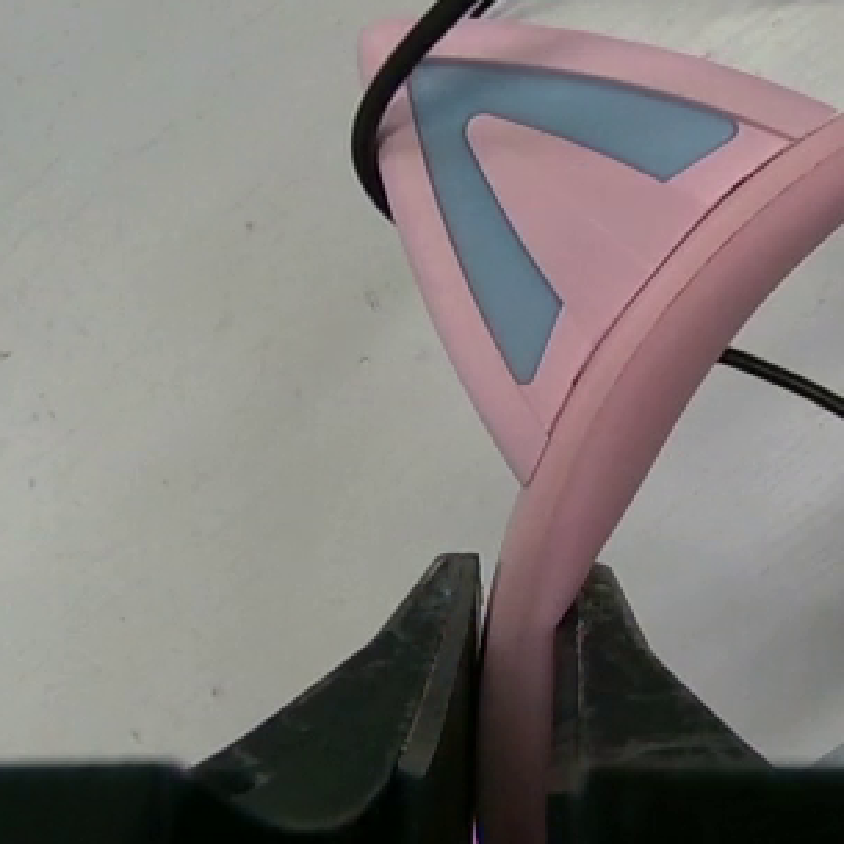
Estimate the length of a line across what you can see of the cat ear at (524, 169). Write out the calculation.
Physical size ≈ 3.4 cm
Edges: (414, 77), (652, 275)
Apparent size = √((652 − 414)² + (275 − 77)²) = 310 px
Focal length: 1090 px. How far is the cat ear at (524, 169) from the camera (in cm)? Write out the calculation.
Depth = focal length × physical size / apparent size = 1090 × 3.4 / 310 = 12.0 cm
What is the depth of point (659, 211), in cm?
12.1
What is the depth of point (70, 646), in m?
0.370
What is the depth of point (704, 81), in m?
0.120
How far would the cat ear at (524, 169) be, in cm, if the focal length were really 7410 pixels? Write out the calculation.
Depth = focal length × physical size / apparent size = 7410 × 3.4 / 310 = 81.3 cm
